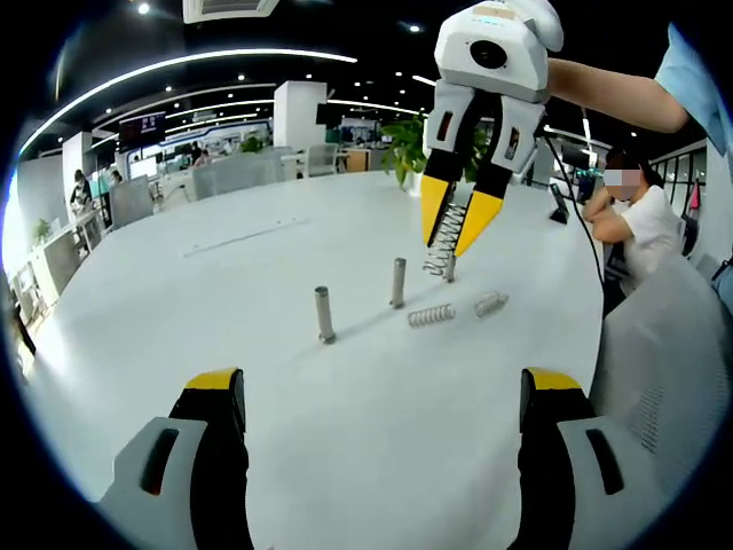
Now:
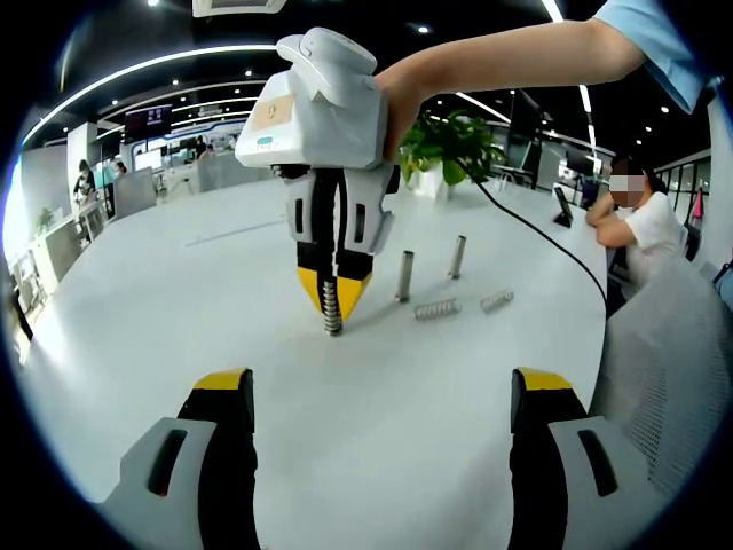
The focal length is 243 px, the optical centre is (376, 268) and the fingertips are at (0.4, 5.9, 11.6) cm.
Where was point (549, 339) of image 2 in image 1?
[546, 340]
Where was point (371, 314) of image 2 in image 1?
[365, 321]
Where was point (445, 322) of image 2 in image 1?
[439, 327]
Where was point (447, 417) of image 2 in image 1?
[443, 421]
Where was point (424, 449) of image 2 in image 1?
[421, 452]
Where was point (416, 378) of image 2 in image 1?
[410, 383]
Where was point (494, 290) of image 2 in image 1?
[488, 293]
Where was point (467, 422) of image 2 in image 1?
[464, 425]
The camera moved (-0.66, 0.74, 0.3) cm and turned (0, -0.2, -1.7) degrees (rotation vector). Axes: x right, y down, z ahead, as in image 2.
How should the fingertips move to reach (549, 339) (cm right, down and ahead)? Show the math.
Same point in image 1: (546, 340)
Lens distortion: too large to triangulate
Depth ≈ 20.8 cm
Right of the camera ≈ 19.0 cm
Down from the camera ≈ 7.9 cm
Offset = (right, down, depth) − fingertips = (19.0, 7.9, 20.8) − (0.4, 5.9, 11.6) = (18.6, 2.0, 9.2) cm
Between the fingers? no
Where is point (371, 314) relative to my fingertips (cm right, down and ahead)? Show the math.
Same point in image 1: (365, 321)
Lens distortion: small
With the camera's turn undone = (365, 321) rotated by (0, 0.2, 1.7) degrees = (364, 321)
Parallax in x = 364 − 371 = -7 px, too small to triangulate
Depth ≈ 24.3 cm
Right of the camera = (x − centre x) × depth ÷ focal length = (371 − 376) × 24.3 ÷ 243 = -0.5 cm
Down from the camera = (y − centre y) × depth ÷ focal length = (314 − 268) × 24.3 ÷ 243 = 4.6 cm
Offset = (right, down, depth) − fingertips = (-0.5, 4.6, 24.3) − (0.4, 5.9, 11.6) = (-0.9, -1.3, 12.7) cm
Between the fingers? no
